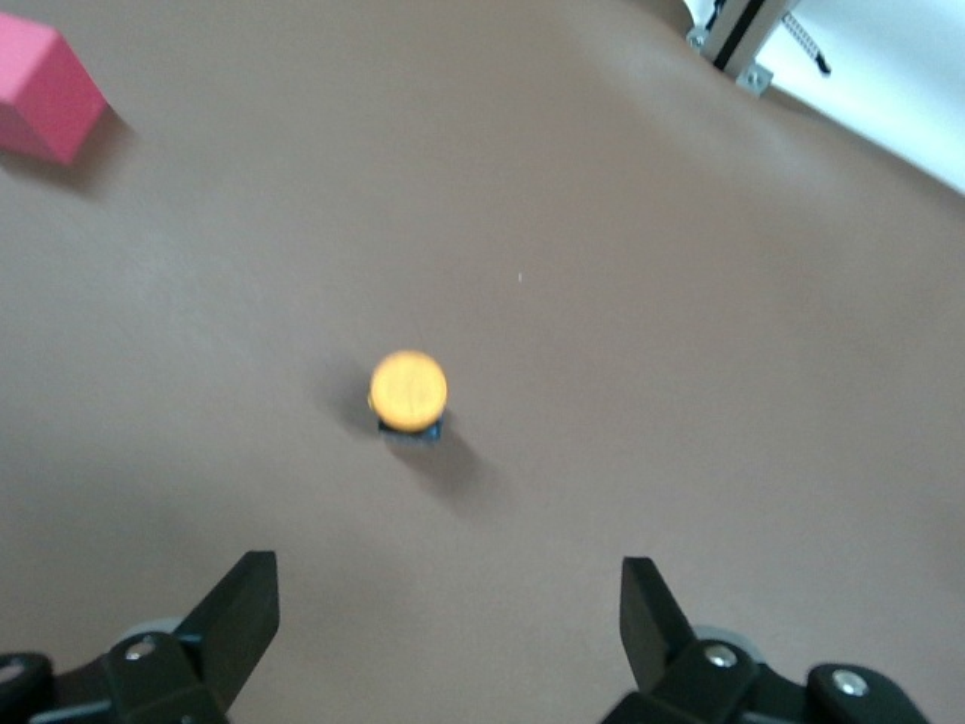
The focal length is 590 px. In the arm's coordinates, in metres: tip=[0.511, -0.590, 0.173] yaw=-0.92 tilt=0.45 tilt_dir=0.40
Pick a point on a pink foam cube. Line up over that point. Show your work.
Pink foam cube: pixel (52, 104)
Spot straight below the gripper: (434, 586)
Gap right in the picture ≈ -0.245 m
Gap up in the picture ≈ 0.288 m
Picture right, in the arm's axes = (cos(yaw), sin(yaw)) = (cos(-0.92), sin(-0.92)) = (0.606, -0.796)
Picture up, in the arm's axes = (-sin(yaw), cos(yaw)) = (0.796, 0.606)
Move = gap right × picture right + gap up × picture up = -0.245 × (0.606, -0.796) + 0.288 × (0.796, 0.606) = (0.081, 0.370) m
Target = tip + move = (0.511, -0.590) + (0.081, 0.370) = (0.592, -0.220) m
Distance to move = √(0.081² + 0.370²) = 0.379 m
Lined up already (within 0.02 m)? 0.379 ≥ 0.02, so no
